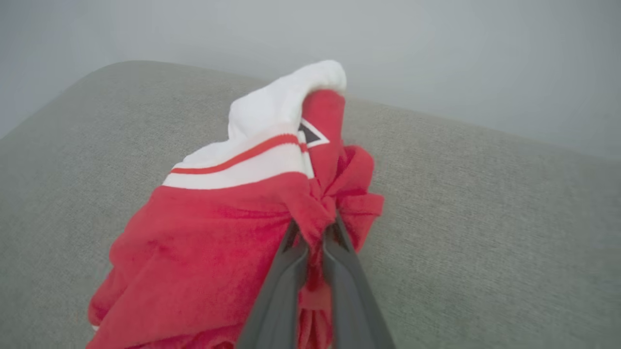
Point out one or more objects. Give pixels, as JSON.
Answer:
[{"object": "garment", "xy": [233, 228]}]

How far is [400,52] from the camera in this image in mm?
380

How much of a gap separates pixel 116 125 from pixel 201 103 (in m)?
0.12

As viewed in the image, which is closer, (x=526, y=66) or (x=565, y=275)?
(x=565, y=275)

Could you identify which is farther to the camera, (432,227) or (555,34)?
(555,34)

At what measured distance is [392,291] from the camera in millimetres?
167

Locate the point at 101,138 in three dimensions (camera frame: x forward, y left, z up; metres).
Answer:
(0.302, 0.266, 0.045)

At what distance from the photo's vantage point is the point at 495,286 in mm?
164

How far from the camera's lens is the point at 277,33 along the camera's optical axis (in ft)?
1.47

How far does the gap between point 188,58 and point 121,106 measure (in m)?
0.33

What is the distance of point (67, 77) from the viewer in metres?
0.73

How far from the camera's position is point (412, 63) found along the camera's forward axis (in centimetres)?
38.6

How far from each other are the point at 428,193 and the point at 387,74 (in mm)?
281

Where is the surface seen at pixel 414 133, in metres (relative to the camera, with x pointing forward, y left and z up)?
(0.265, -0.116, 0.045)

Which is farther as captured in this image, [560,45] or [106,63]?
[106,63]

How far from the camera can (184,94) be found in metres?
0.35

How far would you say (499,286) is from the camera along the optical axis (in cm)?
16.4

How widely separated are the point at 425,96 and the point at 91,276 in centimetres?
49.9
